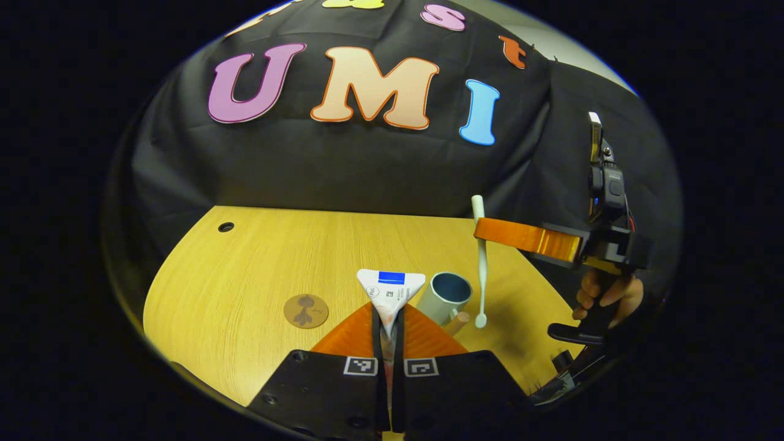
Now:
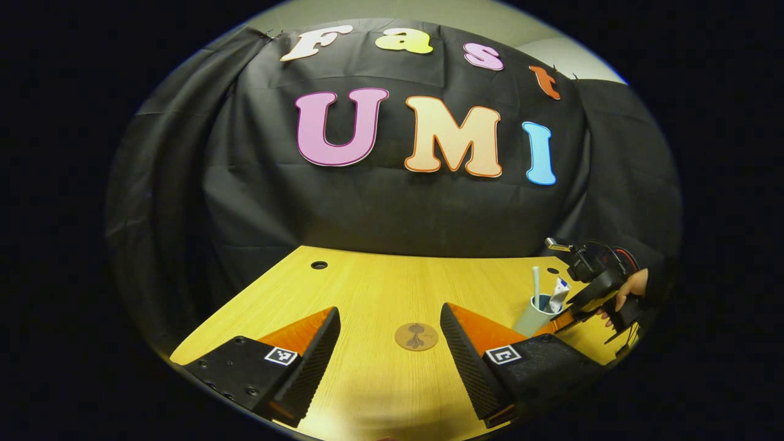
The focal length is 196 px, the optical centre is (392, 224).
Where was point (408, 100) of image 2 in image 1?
[328, 51]
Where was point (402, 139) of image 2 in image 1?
[312, 89]
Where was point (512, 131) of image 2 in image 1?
[451, 86]
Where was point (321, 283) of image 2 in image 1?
[224, 247]
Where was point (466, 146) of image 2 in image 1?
[387, 96]
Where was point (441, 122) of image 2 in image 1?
[362, 71]
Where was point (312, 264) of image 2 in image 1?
[220, 227]
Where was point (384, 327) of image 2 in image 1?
[274, 299]
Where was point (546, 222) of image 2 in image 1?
[478, 183]
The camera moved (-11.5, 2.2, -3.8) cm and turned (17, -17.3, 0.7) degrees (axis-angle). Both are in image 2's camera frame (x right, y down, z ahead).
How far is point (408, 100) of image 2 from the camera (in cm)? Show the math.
Match in image 1: (328, 51)
Lens distortion: too large to triangulate
Depth ~ 52.3 cm
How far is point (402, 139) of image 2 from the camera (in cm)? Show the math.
Match in image 1: (312, 89)
Lens distortion: too large to triangulate
Depth ~ 56.7 cm
